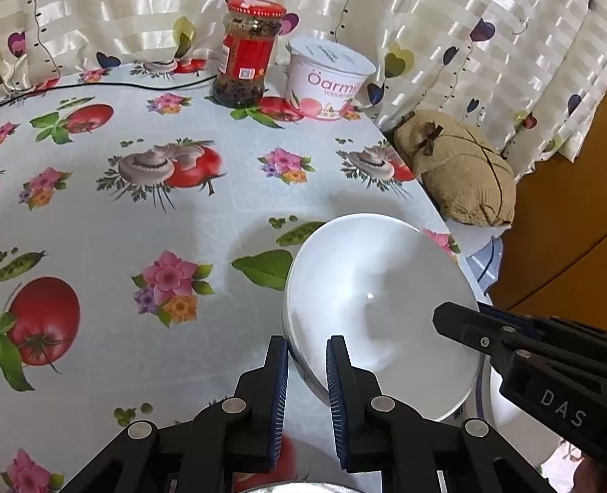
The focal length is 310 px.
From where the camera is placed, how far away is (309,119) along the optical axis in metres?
0.376

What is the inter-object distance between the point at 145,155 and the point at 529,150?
83.5cm

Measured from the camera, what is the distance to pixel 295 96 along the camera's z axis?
1.190 ft

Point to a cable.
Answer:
[55, 88]

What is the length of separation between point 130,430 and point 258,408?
0.036 m

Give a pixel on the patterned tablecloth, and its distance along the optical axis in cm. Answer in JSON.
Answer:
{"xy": [106, 212], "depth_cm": 21.5}

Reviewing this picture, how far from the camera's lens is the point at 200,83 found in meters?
0.370

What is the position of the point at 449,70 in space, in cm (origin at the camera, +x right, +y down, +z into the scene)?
(31.2, -38.7, 53.6)

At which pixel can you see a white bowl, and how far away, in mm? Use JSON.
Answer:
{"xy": [376, 302], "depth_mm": 174}

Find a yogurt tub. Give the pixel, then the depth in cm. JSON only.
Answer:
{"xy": [331, 77], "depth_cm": 32.4}

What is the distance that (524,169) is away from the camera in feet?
2.124

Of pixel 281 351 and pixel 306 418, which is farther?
pixel 306 418

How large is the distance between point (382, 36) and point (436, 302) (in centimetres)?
39.5

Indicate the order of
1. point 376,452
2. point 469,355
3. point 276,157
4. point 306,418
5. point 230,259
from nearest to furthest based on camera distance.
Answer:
point 376,452 → point 469,355 → point 306,418 → point 230,259 → point 276,157

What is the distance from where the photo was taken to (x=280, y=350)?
0.346 feet

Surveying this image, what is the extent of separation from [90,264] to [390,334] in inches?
8.30

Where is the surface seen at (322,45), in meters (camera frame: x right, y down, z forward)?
(0.026, -0.276, 0.356)

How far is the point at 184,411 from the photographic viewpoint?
0.504 ft

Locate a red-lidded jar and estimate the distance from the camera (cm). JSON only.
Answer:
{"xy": [251, 52], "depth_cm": 28.9}

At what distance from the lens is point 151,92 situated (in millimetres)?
333

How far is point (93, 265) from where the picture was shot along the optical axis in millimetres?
187

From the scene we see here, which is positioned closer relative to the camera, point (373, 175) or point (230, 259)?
point (230, 259)
